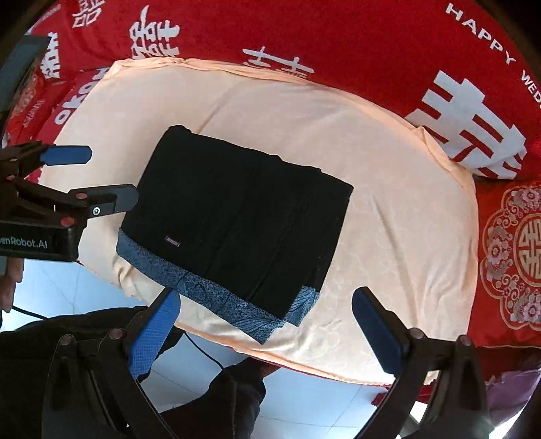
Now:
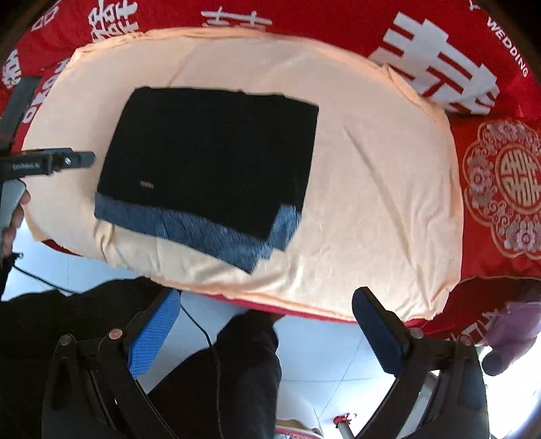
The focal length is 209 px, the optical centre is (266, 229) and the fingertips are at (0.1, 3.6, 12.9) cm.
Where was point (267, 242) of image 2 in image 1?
[284, 319]
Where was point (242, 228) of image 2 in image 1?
[262, 305]
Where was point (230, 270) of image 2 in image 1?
[243, 333]
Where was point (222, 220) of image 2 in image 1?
[244, 294]
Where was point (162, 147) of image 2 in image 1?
[192, 204]
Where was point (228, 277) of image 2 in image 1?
[239, 335]
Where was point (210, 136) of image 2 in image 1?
[241, 202]
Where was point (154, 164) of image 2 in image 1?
[182, 221]
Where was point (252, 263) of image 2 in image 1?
[266, 336]
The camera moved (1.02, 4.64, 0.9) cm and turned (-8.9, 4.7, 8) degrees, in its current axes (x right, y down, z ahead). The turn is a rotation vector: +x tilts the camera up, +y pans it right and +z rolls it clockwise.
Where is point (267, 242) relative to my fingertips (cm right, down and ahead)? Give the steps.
Match in image 1: (284, 319)
Lens distortion: too large to triangulate
Depth by eye ≈ 20.9 cm
Right of the camera = (x − centre x) × depth / focal length = (267 − 266) × 20.9 / 209 = 0.1 cm
Down from the camera = (y − centre y) × depth / focal length = (242 − 229) × 20.9 / 209 = 1.3 cm
Offset = (right, down, depth) − fingertips = (0.1, 1.3, 20.9) − (0.1, 3.6, 12.9) = (0.0, -2.3, 8.0) cm
Between the fingers? no
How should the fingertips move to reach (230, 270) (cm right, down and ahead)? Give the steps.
Match in image 1: (243, 333)
Lens distortion: too large to triangulate
Depth by eye ≈ 27.4 cm
Right of the camera ≈ -4.8 cm
Down from the camera ≈ 5.6 cm
Offset = (right, down, depth) − fingertips = (-4.8, 5.6, 27.4) − (0.1, 3.6, 12.9) = (-4.9, 2.0, 14.5) cm
Between the fingers? no
